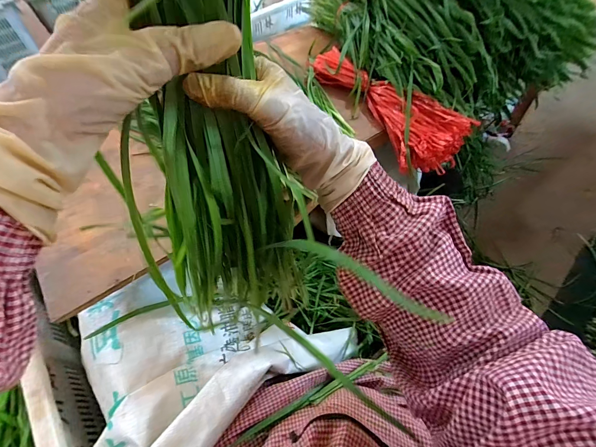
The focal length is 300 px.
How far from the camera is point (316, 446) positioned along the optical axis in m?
0.303

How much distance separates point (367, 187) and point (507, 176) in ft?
3.275

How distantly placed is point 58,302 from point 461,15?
0.739 metres

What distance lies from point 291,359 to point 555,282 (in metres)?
0.769

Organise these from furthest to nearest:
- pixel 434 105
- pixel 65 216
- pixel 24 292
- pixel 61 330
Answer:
1. pixel 61 330
2. pixel 434 105
3. pixel 65 216
4. pixel 24 292

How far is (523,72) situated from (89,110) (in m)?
0.676

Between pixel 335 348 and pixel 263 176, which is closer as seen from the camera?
pixel 263 176

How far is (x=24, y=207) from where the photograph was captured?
133mm

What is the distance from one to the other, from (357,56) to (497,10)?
0.231 metres

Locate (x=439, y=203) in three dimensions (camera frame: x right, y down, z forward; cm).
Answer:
(11.3, -1.6, 24.1)

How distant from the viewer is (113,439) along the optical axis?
13.92 inches

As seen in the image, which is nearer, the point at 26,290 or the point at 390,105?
the point at 26,290

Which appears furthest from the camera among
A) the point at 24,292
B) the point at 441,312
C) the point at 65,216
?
the point at 65,216

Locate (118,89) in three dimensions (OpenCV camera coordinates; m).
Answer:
(-0.086, -0.064, 0.145)

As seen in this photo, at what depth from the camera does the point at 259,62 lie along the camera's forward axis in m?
0.221

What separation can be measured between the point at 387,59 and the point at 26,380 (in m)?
0.739

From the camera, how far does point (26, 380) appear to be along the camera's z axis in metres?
0.400

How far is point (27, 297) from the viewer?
15.4 cm

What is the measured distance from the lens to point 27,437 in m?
0.380

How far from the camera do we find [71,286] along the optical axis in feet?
1.304

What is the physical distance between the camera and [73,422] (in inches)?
17.98

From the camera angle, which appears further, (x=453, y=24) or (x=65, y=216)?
(x=453, y=24)

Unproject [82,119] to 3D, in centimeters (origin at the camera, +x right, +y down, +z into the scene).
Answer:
(-10.0, -4.8, 14.1)
